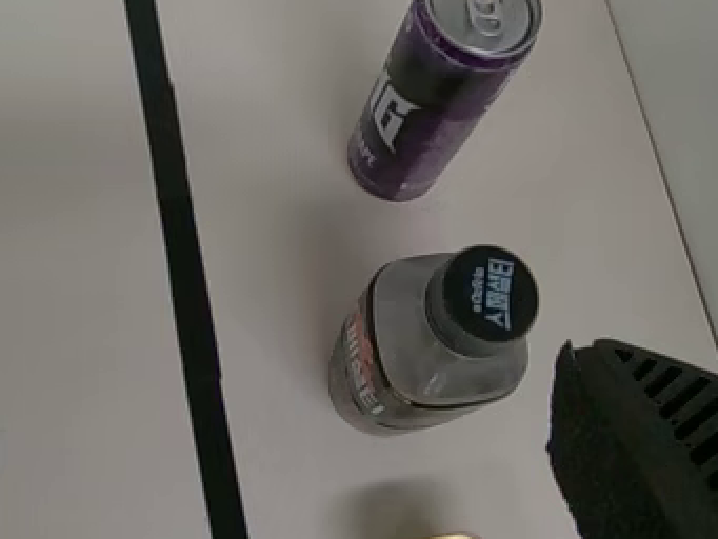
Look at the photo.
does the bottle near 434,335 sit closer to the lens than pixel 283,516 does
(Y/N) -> Y
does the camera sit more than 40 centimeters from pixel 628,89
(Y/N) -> Y
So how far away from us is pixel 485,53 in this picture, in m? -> about 0.362 meters
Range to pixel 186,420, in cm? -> about 42.8 centimeters
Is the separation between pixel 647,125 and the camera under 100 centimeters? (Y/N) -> Y
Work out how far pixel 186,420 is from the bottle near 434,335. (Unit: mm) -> about 169 millimeters
